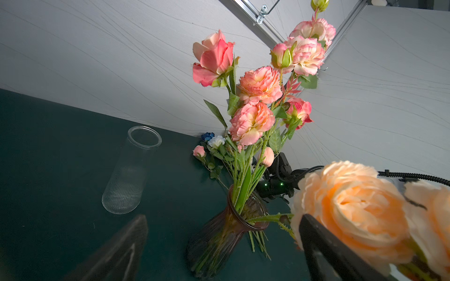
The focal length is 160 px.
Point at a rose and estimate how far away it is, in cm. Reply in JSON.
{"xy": [253, 119], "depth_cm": 23.5}
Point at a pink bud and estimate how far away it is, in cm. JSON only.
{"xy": [266, 164], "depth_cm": 33.3}
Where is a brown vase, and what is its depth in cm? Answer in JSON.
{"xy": [210, 248], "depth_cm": 33.5}
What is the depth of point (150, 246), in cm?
36.2
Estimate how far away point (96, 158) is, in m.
0.450
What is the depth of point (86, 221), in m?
0.334
